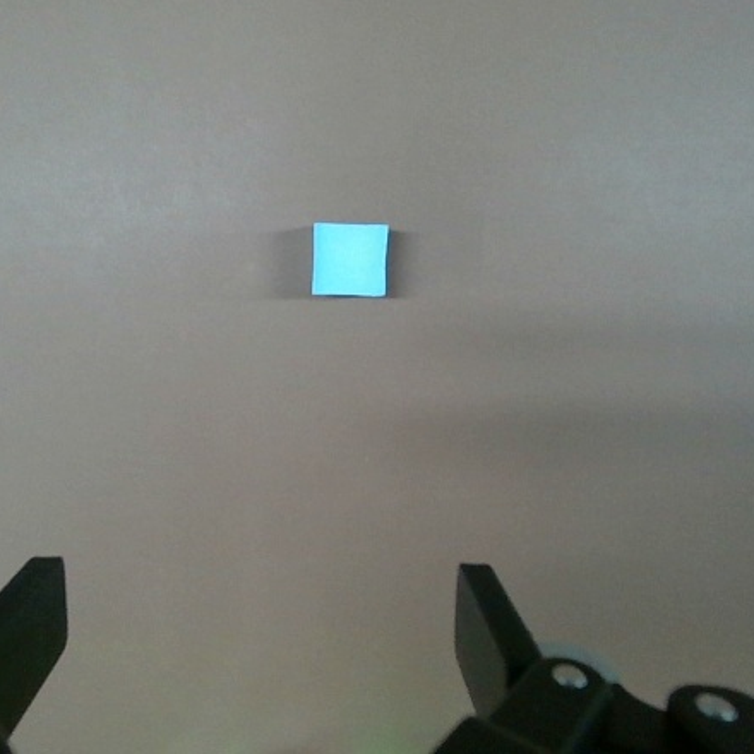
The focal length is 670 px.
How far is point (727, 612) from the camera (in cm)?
63.9
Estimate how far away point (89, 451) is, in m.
0.639
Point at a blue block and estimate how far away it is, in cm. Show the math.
Pixel: (350, 249)
Endpoints: (314, 259), (386, 261)
Apparent span = sqrt((386 - 314)**2 + (261 - 259)**2) = 72 px
Physical span ~ 6.0 cm
Distance = focal length * physical span / apparent span = 670 * 6.0 / 72 = 55.8 cm
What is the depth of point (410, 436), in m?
0.627
